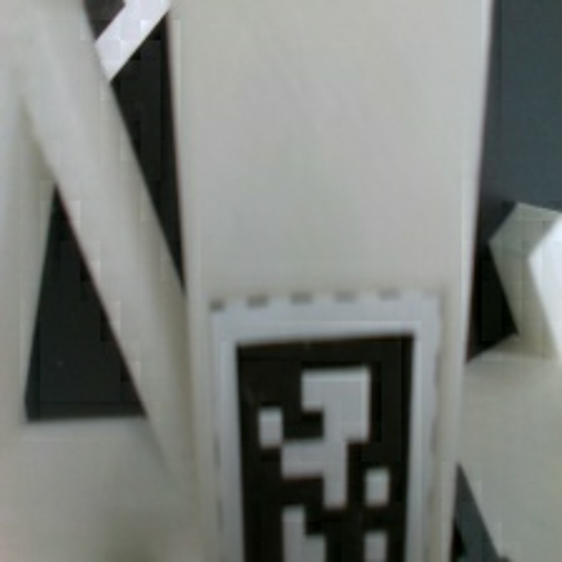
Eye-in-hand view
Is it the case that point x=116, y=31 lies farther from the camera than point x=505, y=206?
no
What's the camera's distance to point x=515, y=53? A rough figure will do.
195mm
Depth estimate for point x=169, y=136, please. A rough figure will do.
181mm
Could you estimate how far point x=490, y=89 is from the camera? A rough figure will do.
197mm
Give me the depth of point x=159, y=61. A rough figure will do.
177mm
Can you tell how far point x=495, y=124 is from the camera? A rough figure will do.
199mm
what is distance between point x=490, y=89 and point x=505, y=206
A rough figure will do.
35mm
